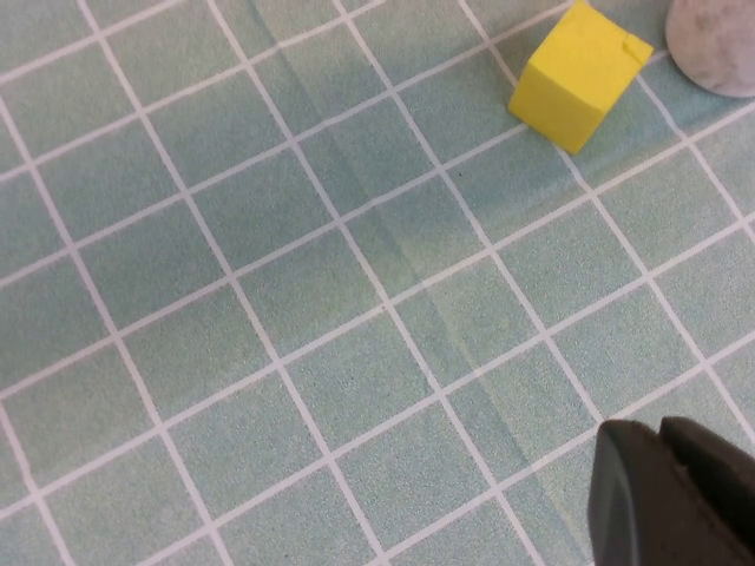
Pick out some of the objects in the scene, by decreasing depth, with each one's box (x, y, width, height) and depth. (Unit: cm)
pinkish white round object: [665, 0, 90, 98], 28.0 cm
yellow cube: [508, 0, 144, 153], 26.8 cm

